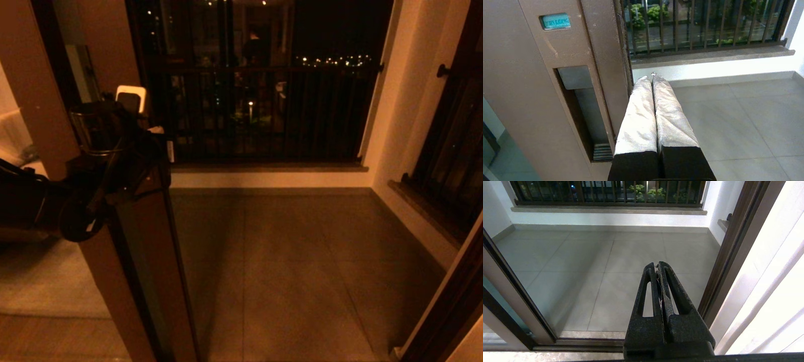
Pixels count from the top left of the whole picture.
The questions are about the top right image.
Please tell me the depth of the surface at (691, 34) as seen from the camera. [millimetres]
1813 millimetres.
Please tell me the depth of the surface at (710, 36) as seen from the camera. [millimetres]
1821 millimetres.
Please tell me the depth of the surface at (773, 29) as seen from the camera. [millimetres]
1768 millimetres.
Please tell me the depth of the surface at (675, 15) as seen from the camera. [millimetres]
1721 millimetres.
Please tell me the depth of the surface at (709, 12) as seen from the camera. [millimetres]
1704 millimetres.
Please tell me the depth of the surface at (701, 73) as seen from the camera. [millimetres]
1800 millimetres.
